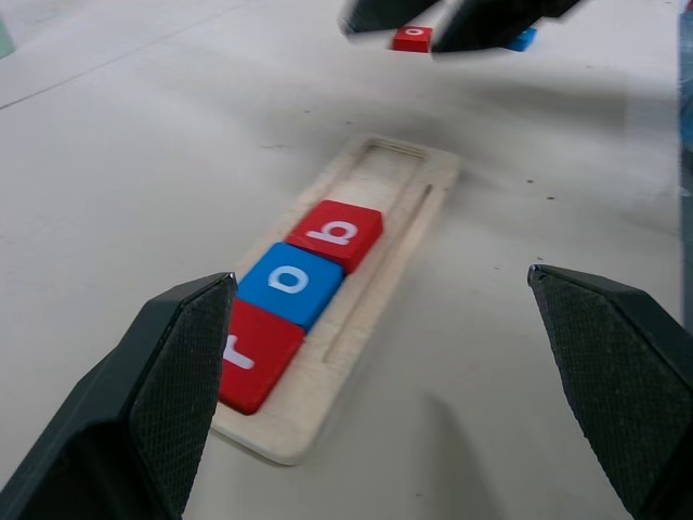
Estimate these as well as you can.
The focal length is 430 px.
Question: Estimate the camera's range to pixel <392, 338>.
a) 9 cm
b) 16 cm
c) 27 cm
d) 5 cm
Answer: b

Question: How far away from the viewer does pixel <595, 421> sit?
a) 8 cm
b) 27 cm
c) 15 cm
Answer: a

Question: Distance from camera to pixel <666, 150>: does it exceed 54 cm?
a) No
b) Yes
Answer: a

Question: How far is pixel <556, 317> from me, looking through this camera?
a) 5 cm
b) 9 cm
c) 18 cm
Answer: b

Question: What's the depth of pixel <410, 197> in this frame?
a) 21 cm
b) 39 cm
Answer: a

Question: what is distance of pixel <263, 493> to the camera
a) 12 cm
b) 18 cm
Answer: a

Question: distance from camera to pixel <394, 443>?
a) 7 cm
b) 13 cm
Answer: b

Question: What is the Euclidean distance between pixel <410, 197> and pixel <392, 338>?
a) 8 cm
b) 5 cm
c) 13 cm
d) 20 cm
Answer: a

